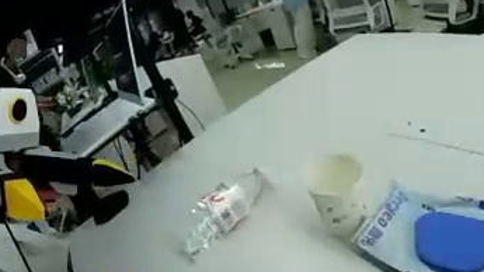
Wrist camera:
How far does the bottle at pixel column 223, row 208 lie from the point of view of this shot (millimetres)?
Estimated at 388 millimetres.
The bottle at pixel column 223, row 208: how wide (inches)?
Close to 2.2 inches.
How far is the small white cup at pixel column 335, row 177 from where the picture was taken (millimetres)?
About 339 millimetres from the camera.
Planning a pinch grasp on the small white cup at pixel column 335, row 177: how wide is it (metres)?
Roughly 0.048 metres.
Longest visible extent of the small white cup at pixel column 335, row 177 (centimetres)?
That's around 9.5 centimetres.
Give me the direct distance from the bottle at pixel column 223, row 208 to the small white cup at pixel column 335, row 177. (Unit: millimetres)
Around 155 millimetres, point to point.
